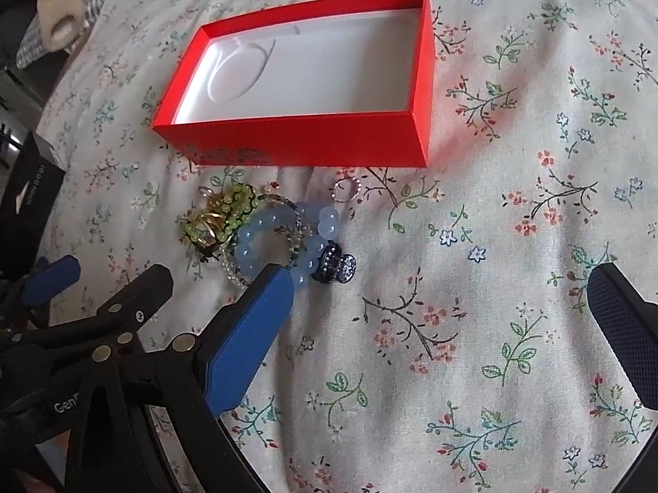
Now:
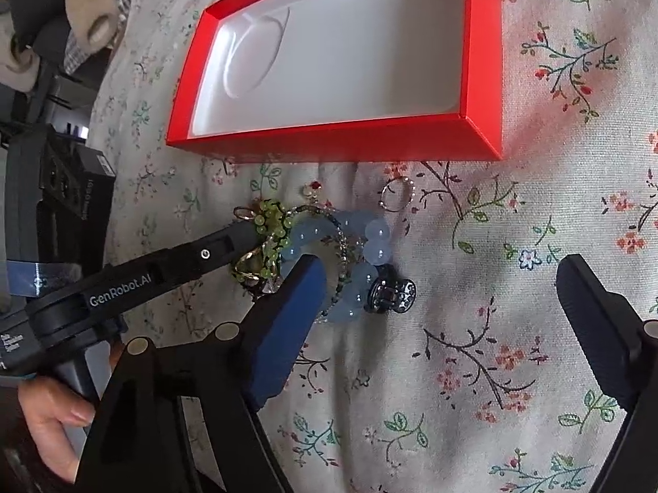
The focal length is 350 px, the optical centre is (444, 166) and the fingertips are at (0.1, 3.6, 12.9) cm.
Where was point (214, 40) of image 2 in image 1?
[205, 52]
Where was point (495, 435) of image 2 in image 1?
[428, 386]
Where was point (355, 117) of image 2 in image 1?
[325, 112]
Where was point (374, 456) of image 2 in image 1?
[316, 424]
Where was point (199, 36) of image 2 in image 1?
[193, 46]
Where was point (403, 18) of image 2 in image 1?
[367, 58]
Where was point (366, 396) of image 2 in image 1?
[309, 360]
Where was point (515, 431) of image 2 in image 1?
[445, 382]
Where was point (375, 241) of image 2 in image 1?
[327, 221]
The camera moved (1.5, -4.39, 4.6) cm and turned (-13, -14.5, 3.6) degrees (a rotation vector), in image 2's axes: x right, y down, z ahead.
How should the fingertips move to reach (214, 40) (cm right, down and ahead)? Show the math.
Same point in image 1: (205, 52)
Lens distortion: too large to triangulate
Depth by eye ≈ 18.0 cm
Right of the camera ≈ -14.9 cm
Down from the camera ≈ -8.2 cm
From the fingertips = (right, down, depth) - fingertips = (-14.9, -8.2, 18.0) - (0.1, 3.6, 12.9) = (-15.0, -11.8, 5.1) cm
Between the fingers? no
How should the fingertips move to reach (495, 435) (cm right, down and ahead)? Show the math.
Same point in image 1: (428, 386)
Lens distortion: too large to triangulate
Depth by eye ≈ 11.7 cm
Right of the camera ≈ 2.2 cm
Down from the camera ≈ 11.6 cm
From the fingertips = (right, down, depth) - fingertips = (2.2, 11.6, 11.7) - (0.1, 3.6, 12.9) = (2.1, 8.0, -1.2) cm
Between the fingers? no
